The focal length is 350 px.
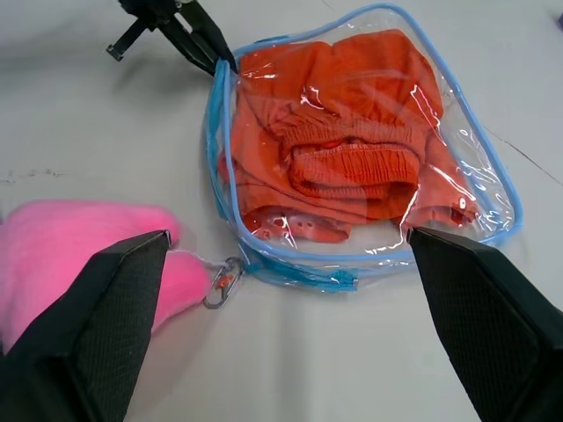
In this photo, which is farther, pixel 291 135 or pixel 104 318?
pixel 291 135

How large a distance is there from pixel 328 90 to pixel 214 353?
208 mm

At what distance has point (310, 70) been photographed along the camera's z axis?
286 millimetres

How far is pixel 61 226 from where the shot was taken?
0.171m

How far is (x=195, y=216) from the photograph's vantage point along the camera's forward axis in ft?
0.769

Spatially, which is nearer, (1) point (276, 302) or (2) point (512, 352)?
(2) point (512, 352)

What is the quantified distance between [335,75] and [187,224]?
0.168 meters

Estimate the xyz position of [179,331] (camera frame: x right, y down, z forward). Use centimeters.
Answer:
(-6.1, 7.7, 21.8)

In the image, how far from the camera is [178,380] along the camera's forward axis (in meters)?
0.200

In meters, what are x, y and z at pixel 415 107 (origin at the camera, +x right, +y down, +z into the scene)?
(0.112, -0.083, 0.278)

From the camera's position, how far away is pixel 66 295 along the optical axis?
64mm

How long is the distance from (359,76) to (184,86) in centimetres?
15.0

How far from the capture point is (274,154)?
255mm

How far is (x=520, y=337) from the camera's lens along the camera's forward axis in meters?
0.059

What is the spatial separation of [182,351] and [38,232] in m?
0.105

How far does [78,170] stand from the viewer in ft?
0.815

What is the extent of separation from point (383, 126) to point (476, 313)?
0.213 meters

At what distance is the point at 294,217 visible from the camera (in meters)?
0.237

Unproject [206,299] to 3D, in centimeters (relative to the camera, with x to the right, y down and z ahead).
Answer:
(-4.4, 5.6, 22.0)

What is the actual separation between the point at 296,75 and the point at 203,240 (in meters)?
0.157

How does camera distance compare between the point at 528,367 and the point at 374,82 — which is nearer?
the point at 528,367
